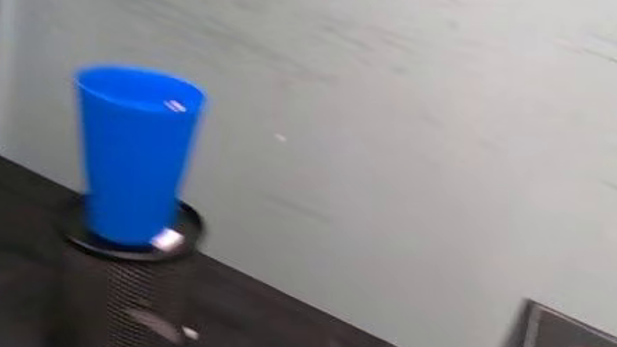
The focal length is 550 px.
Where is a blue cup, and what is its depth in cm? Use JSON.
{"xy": [139, 112], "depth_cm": 24.9}
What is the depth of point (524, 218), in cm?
69.0
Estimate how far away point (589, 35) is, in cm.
60.6
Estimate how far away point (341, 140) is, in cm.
74.5
